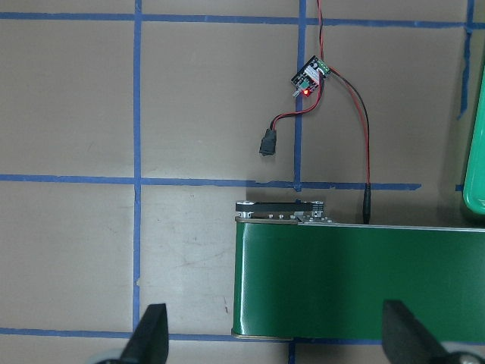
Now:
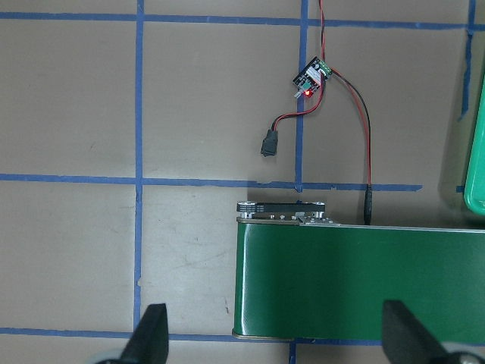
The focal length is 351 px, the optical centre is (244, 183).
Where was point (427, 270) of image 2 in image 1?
[427, 269]
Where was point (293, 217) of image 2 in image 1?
[292, 216]
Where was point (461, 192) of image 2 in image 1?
[461, 191]
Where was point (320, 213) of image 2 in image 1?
[319, 212]
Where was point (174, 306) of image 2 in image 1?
[173, 306]
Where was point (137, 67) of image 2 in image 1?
[135, 66]
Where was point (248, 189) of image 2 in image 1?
[246, 189]
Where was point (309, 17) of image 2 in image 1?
[307, 16]
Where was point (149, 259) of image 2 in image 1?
[148, 259]
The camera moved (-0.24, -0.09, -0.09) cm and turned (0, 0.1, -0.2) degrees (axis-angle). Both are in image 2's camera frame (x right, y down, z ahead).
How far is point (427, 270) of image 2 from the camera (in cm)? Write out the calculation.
In image 1: (427, 269)
Lens distortion: small
Corrected for the turn = (427, 269) rotated by (0, -0.1, 0.2) degrees = (426, 270)
Disparity in x = 426 - 427 = -1 px, too small to triangulate
Depth by eye ~ 46.0 cm
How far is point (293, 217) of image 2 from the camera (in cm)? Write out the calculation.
In image 1: (292, 216)
Lens distortion: small
Corrected for the turn = (292, 216) rotated by (0, -0.1, 0.2) degrees = (291, 216)
Disparity in x = 291 - 293 = -2 px, too small to triangulate
Depth by eye ~ 46.6 cm
